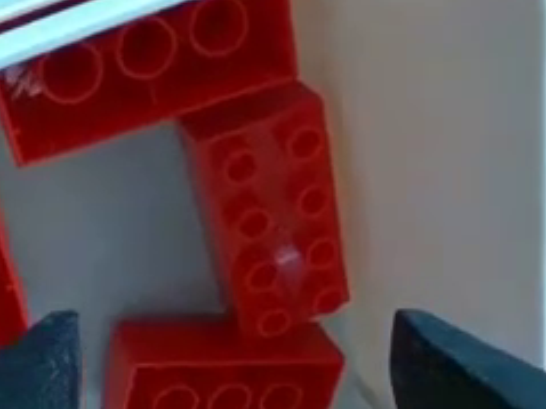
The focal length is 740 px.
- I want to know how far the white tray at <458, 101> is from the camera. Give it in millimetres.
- 146 mm.
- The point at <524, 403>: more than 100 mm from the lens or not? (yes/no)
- No.
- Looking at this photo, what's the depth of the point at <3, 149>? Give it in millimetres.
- 170 mm.
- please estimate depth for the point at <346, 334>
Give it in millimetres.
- 243 mm.
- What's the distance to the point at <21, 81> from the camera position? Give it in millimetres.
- 145 mm.
